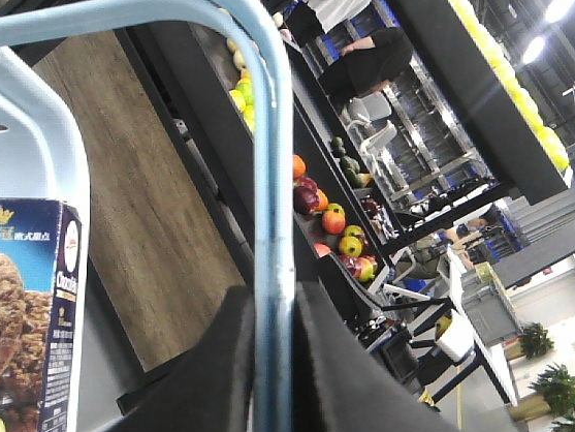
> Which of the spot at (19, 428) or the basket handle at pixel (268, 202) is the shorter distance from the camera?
The basket handle at pixel (268, 202) is nearer.
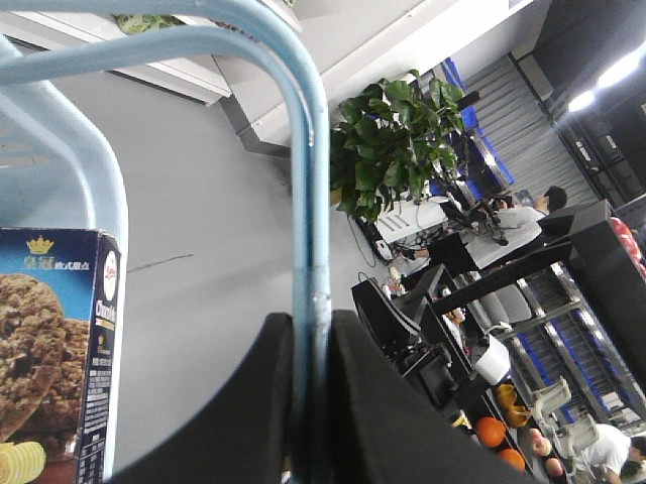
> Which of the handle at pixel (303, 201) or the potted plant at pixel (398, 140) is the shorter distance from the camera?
The handle is nearer.
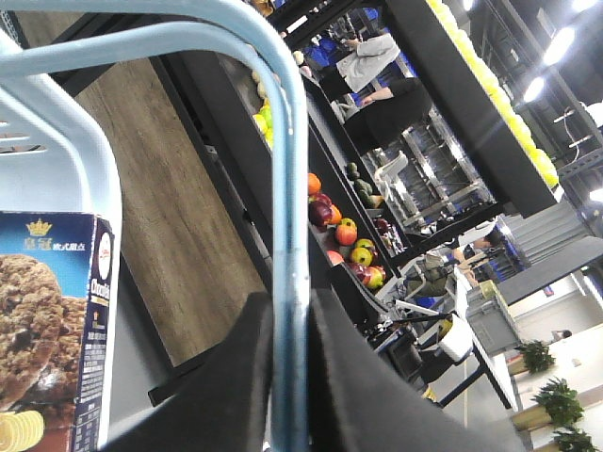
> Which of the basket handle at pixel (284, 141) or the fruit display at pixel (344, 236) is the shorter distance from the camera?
The basket handle is nearer.
